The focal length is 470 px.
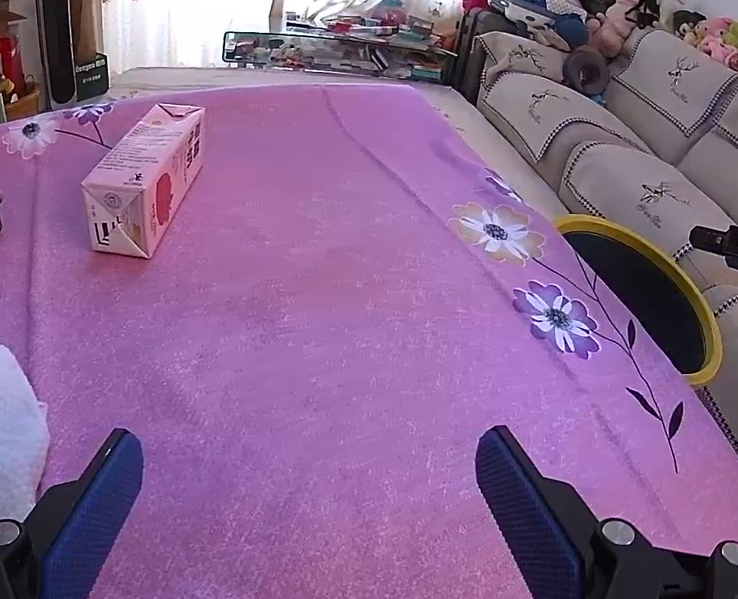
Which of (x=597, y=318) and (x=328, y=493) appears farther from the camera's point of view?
(x=597, y=318)

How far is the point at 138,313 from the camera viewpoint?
0.220 meters

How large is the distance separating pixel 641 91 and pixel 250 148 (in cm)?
216.9

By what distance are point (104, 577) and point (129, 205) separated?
183 millimetres

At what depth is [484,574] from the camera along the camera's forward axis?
162 millimetres

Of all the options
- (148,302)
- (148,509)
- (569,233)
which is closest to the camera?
(148,509)

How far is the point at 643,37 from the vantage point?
5.886 ft

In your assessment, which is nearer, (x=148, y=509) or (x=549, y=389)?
(x=148, y=509)

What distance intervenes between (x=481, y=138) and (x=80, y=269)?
1944 millimetres

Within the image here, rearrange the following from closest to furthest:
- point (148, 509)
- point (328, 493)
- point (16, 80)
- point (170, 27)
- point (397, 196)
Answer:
point (148, 509), point (328, 493), point (397, 196), point (16, 80), point (170, 27)

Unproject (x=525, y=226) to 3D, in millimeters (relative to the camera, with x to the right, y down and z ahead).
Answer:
(124, -57, 354)

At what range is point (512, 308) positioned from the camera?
283 millimetres

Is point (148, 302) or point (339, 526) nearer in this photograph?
point (339, 526)

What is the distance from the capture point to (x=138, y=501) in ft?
0.502

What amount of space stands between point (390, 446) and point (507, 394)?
73mm

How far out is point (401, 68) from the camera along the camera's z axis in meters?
2.388

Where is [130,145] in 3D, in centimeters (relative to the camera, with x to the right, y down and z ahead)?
(-14.1, -9.5, 24.7)

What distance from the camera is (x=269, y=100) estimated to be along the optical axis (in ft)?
1.334

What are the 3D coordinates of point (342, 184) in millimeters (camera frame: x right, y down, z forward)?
(-19, -86, 347)

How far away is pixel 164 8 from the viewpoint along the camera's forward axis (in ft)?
7.011

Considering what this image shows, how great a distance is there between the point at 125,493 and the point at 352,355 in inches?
5.80

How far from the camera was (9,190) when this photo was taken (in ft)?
0.896

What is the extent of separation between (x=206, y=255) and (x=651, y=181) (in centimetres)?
145.1
